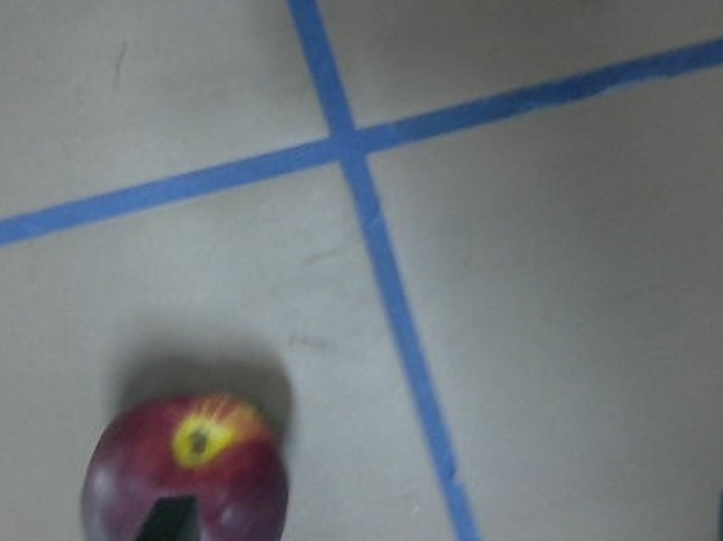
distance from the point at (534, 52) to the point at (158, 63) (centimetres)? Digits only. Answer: 13.6
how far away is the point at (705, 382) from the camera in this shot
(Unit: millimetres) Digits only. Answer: 356
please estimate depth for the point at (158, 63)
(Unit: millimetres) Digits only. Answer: 303
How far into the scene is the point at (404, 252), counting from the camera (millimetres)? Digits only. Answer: 332
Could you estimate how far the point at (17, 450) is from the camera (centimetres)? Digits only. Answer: 36.3
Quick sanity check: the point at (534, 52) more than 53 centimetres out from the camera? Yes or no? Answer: No
